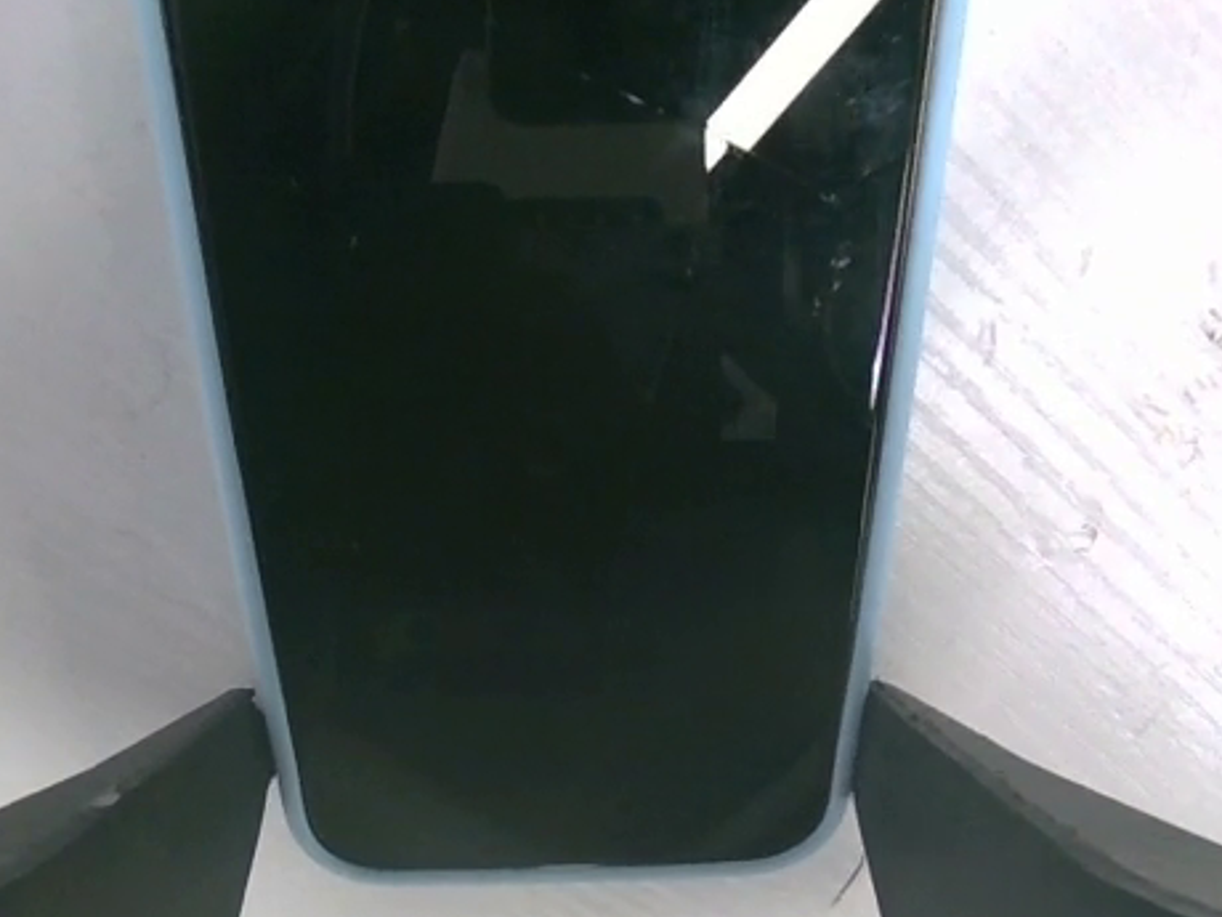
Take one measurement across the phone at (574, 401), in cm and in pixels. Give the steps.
Actual size ≈ 8.2 cm
Edge pixels: (211, 401), (909, 401)
Size in pixels = 909 - 211 = 698 px
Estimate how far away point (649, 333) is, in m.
0.117
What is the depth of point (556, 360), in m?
0.118
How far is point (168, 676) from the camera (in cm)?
15.1
